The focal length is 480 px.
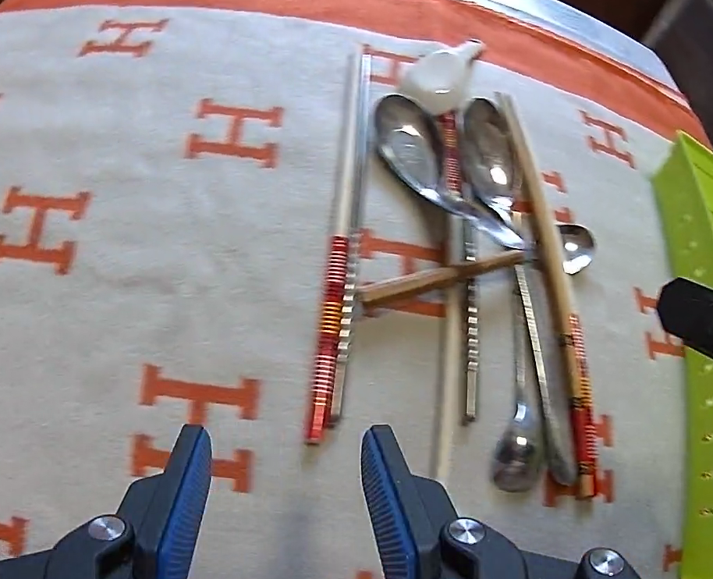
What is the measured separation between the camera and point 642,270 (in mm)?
267

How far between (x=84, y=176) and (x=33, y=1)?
0.207 meters

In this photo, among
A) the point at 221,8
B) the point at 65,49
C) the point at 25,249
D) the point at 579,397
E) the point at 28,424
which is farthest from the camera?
the point at 221,8

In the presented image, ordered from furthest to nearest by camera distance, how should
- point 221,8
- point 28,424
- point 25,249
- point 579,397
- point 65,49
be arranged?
point 221,8 → point 65,49 → point 579,397 → point 25,249 → point 28,424

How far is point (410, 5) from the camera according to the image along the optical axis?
329 millimetres

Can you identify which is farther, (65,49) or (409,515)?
(65,49)

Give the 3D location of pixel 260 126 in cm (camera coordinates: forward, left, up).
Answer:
(23.8, 4.8, 8.6)

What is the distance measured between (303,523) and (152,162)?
0.177 metres

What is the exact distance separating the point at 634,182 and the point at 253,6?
0.973 ft

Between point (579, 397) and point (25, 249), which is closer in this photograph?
point (25, 249)

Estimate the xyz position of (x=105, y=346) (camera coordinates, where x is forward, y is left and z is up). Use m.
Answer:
(0.171, 0.099, -0.022)

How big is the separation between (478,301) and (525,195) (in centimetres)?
8.0

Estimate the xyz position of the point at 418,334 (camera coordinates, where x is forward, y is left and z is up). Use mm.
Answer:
(207, -27, -19)

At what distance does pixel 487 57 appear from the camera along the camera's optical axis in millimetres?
322

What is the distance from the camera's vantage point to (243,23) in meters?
0.277

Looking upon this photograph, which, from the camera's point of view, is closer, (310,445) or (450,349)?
(310,445)

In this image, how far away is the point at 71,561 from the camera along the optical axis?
0.061 meters

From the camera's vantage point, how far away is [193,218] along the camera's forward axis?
0.205 metres

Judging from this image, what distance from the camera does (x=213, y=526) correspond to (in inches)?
6.04

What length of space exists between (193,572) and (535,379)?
0.550 ft

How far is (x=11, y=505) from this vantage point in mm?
134

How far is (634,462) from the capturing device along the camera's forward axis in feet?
0.685

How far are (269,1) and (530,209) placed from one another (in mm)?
226
